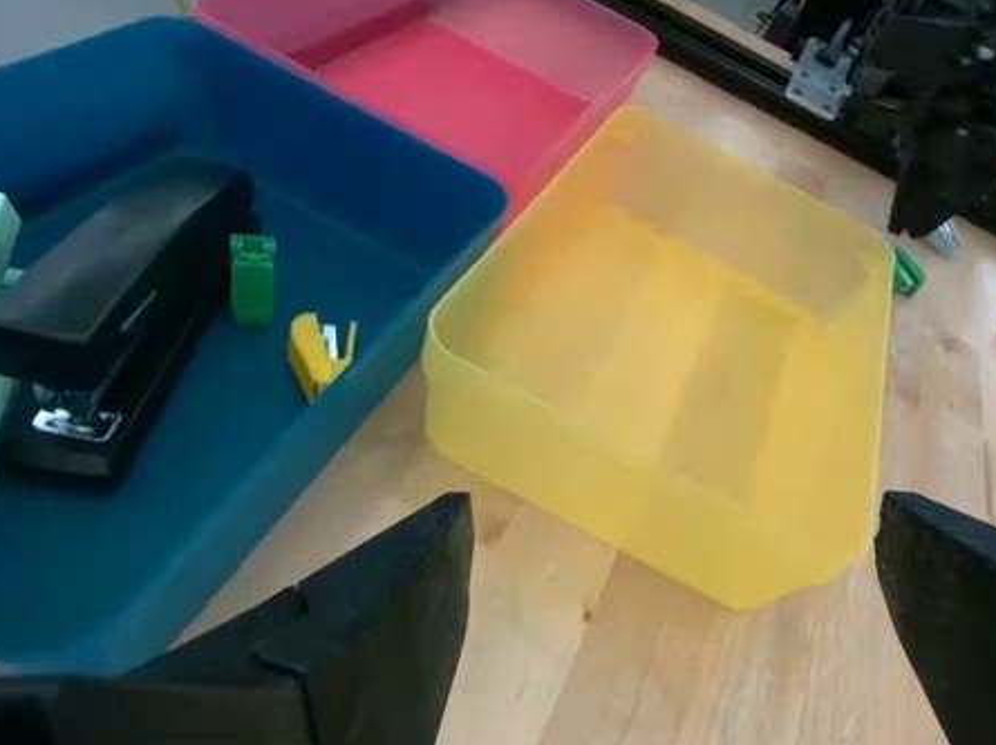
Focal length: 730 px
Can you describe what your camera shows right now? Blue, pink and yellow plastic bins sit on a light wooden surface, with a black stapler and a few small green and yellow items in the blue one, and dark gripper fingers in the foreground.
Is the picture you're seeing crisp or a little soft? A little soft
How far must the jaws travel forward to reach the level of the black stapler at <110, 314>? about 12.2 cm
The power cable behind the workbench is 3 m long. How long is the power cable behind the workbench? 3 m
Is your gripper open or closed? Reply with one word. Open
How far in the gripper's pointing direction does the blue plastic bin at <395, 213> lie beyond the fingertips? about 27.1 cm
